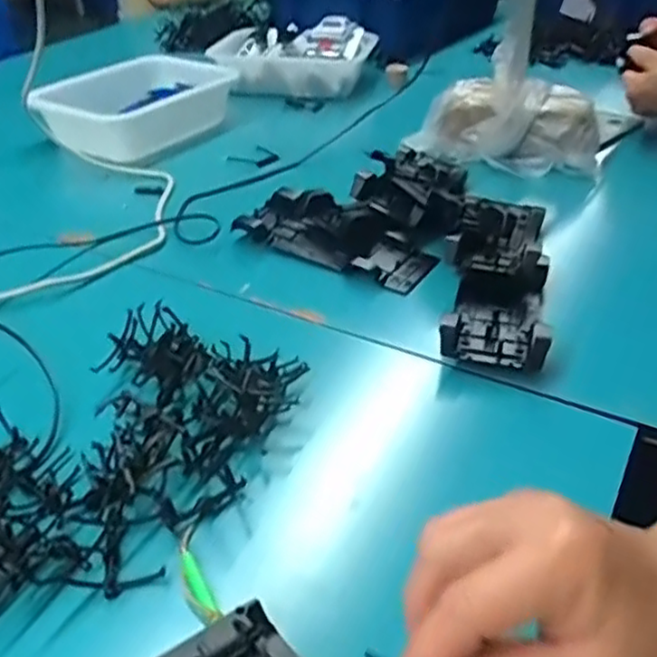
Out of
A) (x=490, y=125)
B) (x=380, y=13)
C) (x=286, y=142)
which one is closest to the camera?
(x=490, y=125)

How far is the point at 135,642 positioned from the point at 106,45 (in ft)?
5.301

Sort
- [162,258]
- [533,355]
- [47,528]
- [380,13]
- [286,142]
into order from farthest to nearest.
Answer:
[380,13] → [286,142] → [162,258] → [533,355] → [47,528]

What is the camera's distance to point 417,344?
534 mm

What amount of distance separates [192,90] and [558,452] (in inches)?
28.11

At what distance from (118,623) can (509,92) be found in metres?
0.681

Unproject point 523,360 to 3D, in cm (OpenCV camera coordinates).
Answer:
(14.1, 2.3, 50.2)

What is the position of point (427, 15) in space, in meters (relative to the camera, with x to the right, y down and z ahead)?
(0.163, -0.515, 1.140)

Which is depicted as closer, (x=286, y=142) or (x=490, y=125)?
(x=490, y=125)

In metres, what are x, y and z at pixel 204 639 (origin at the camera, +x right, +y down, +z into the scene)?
(-0.061, 0.152, 0.338)

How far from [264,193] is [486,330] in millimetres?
312

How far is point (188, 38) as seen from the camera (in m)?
1.366

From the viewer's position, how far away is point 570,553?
0.247m

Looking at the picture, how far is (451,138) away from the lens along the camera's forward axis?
2.678 ft

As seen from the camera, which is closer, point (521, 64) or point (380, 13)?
point (521, 64)

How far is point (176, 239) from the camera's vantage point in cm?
68.7

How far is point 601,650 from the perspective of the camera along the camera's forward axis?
25.0 centimetres

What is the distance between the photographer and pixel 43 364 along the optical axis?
1.696ft

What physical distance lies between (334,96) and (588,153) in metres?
0.389

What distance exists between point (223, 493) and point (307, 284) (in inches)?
9.19

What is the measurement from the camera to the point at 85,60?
1.660m

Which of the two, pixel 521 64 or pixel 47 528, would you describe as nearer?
pixel 47 528

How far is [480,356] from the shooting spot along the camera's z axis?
50.5cm
